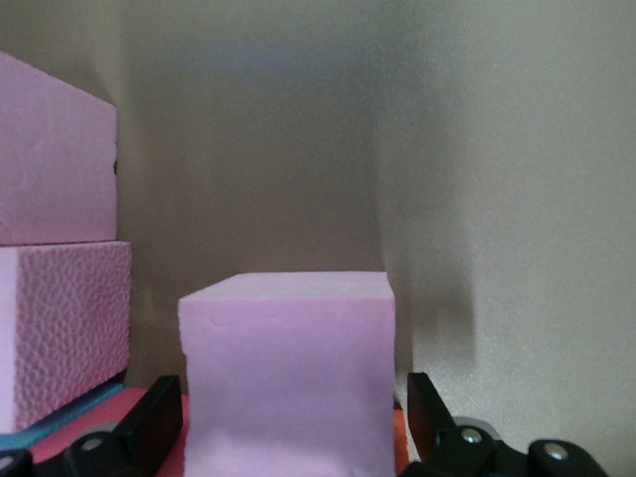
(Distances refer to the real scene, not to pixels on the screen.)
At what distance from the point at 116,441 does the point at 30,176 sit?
9.4cm

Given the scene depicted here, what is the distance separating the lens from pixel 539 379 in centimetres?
15.7

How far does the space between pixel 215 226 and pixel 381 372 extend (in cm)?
10.1

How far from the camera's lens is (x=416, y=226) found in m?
0.161

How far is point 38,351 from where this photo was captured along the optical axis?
12.9 centimetres

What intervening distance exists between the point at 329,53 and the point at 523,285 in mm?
127

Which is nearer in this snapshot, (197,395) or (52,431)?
(197,395)

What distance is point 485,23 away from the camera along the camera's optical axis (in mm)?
155

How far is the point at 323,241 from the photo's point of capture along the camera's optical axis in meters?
0.167

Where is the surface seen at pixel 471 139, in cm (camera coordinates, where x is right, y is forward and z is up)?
(6.2, 15.7, 4.1)

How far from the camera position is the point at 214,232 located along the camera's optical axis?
17.3 cm

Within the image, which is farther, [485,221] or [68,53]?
[68,53]

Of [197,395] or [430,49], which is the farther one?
[430,49]

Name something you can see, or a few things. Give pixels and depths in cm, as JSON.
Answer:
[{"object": "pink block", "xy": [289, 369], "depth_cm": 10.9}]

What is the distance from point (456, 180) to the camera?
0.158 metres

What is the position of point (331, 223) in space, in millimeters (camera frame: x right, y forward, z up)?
(5, 166, 7)

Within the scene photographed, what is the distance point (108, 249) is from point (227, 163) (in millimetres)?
62

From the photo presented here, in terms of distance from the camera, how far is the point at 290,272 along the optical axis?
0.550ft
